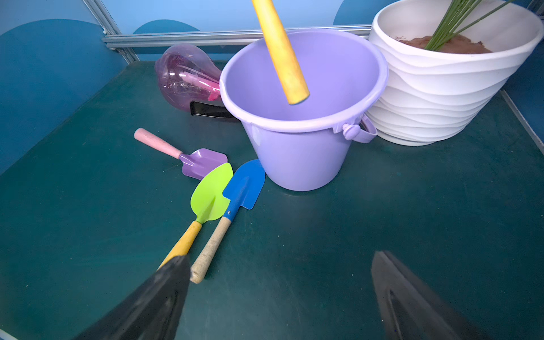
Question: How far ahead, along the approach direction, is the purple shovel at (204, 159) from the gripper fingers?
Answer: Approximately 31.1 centimeters

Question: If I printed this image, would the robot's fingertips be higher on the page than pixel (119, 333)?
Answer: Yes

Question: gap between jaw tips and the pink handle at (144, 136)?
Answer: Approximately 42.4 centimeters

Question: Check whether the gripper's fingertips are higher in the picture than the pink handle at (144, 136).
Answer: No

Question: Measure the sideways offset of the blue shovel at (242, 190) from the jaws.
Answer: Left by 6.2 centimeters

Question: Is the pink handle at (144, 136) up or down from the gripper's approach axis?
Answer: Down

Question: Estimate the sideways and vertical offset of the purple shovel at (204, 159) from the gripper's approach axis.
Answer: Left by 15.3 centimeters and down by 9.2 centimeters

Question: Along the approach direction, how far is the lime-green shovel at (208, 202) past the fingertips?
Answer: Approximately 22.4 centimeters

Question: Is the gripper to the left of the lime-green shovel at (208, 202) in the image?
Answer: No

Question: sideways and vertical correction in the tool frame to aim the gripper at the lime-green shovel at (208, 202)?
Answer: Left by 12.5 centimeters and down by 13.2 centimeters

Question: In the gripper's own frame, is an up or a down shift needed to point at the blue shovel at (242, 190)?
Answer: Down

